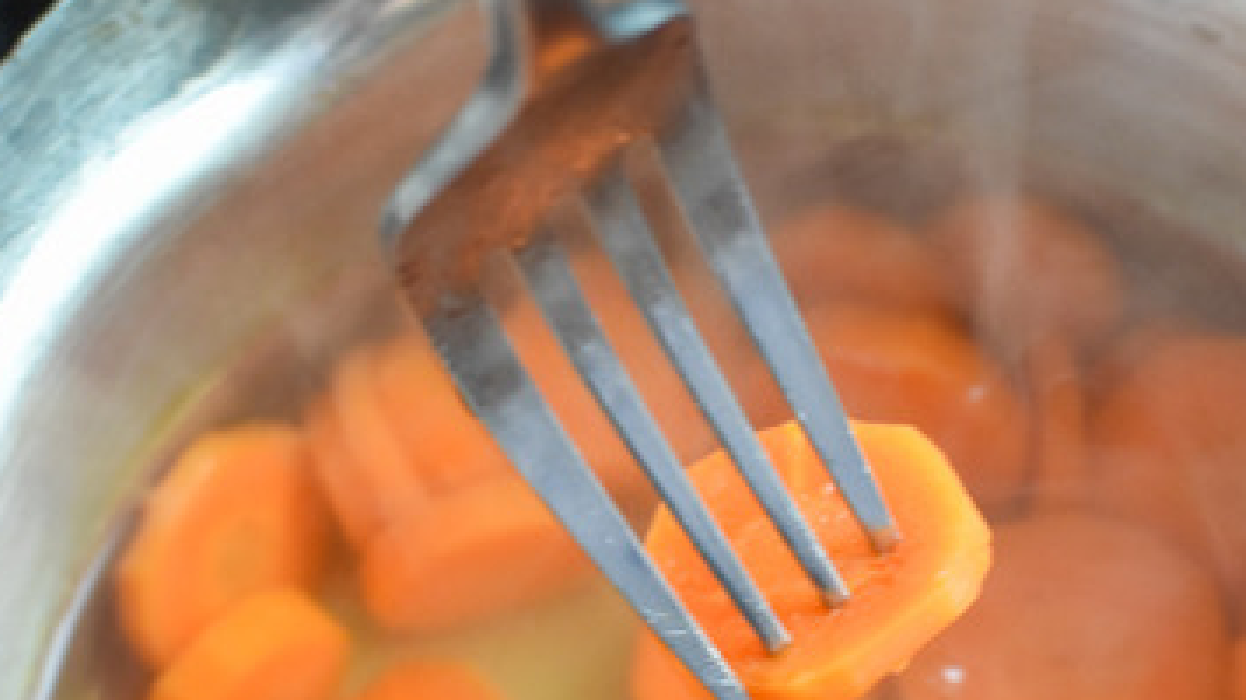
Query: distance camera the fork tine near (764, 295)
Measure in inches. Format: JSON
Result: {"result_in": 8.5}
Query: What's the camera's distance to the sliced carrot near (869, 572) in inches? Format: JSON
Result: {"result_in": 9.2}
Query: What is the Euclidean distance between the fork tine near (764, 295) and the sliced carrot near (869, 572) in inches? Format: JSON
Result: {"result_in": 1.1}
Query: How far is the surface at (334, 687) from where the picture was taken in inches? Format: JSON
Result: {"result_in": 10.8}
